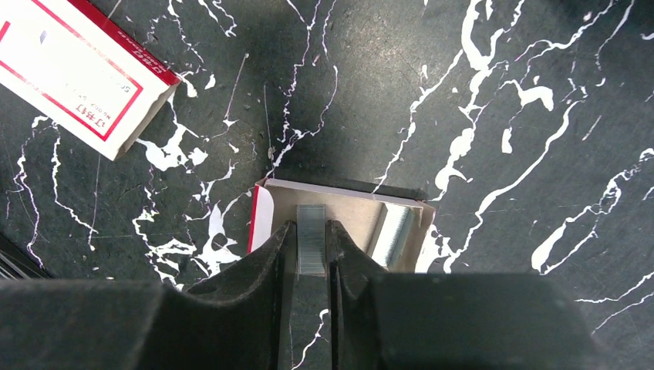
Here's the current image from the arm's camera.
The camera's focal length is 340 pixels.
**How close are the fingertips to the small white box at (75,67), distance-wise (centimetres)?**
roughly 10.4 centimeters

